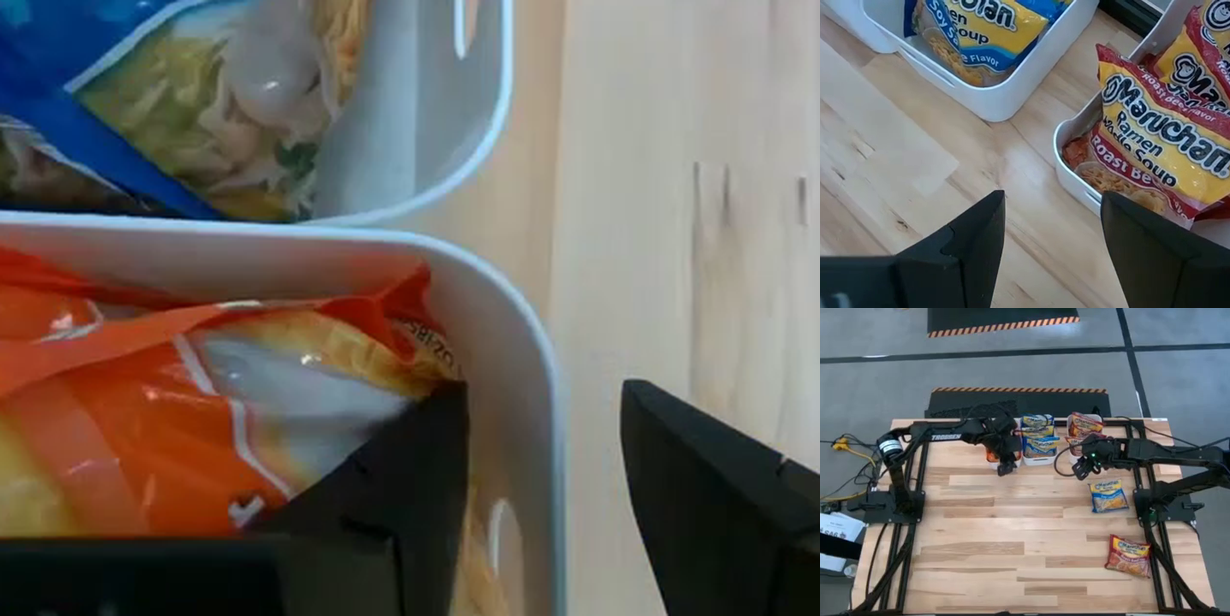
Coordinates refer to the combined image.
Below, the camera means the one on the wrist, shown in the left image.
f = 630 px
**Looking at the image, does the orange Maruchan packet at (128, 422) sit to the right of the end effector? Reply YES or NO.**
NO

